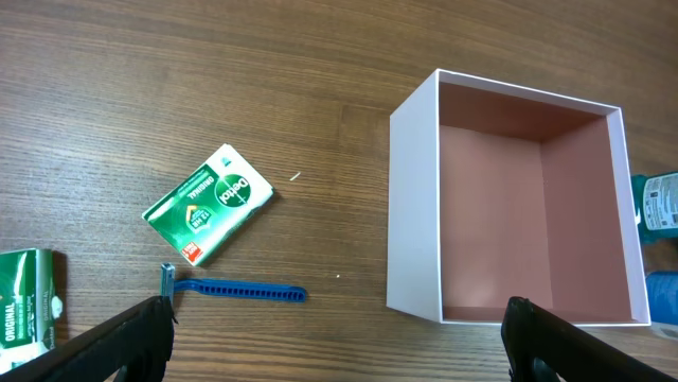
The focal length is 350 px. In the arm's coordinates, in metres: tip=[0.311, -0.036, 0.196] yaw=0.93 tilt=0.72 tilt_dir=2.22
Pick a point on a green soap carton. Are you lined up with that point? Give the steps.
Green soap carton: at (196, 216)
Where the gripper would land if it went straight down: (278, 285)
Offset right in the image ≈ -0.067 m
Offset up in the image ≈ 0.051 m
Image right, in the arm's axes = (cos(yaw), sin(yaw)) = (cos(0.93), sin(0.93)) = (0.598, 0.802)
Image up, in the arm's axes = (-sin(yaw), cos(yaw)) = (-0.802, 0.598)
Move = offset right * image right + offset up * image up = -0.067 * (0.598, 0.802) + 0.051 * (-0.802, 0.598) = (-0.081, -0.023) m
Goal = tip + move = (0.311, -0.036) + (-0.081, -0.023) = (0.230, -0.059) m
Distance to move = sqrt((-0.081)^2 + (-0.023)^2) = 0.084 m
Lined up (within 0.02 m)? 0.084 >= 0.02, so no
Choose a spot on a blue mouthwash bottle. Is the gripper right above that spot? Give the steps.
Blue mouthwash bottle: at (655, 189)
Where the gripper would land if it went straight down: (278, 285)
Offset right in the image ≈ 0.383 m
Offset up in the image ≈ 0.099 m
Image right, in the arm's axes = (cos(yaw), sin(yaw)) = (cos(0.93), sin(0.93)) = (0.598, 0.802)
Image up, in the arm's axes = (-sin(yaw), cos(yaw)) = (-0.802, 0.598)
Move = offset right * image right + offset up * image up = 0.383 * (0.598, 0.802) + 0.099 * (-0.802, 0.598) = (0.150, 0.366) m
Goal = tip + move = (0.311, -0.036) + (0.150, 0.366) = (0.461, 0.330) m
Distance to move = sqrt(0.150^2 + 0.366^2) = 0.396 m
Lined up (within 0.02 m)? 0.396 >= 0.02, so no
